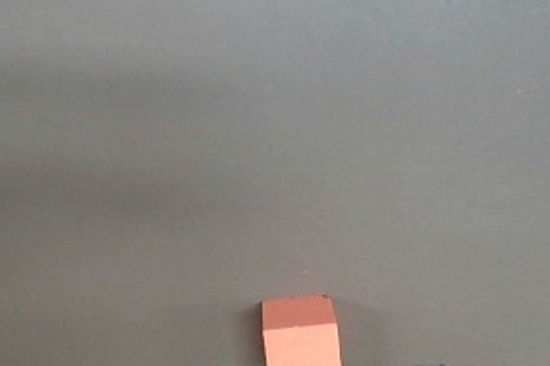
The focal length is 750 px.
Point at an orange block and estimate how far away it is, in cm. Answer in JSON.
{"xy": [302, 345], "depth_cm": 59.5}
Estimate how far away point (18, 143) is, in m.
0.63
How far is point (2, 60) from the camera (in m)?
0.62
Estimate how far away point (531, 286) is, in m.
0.65
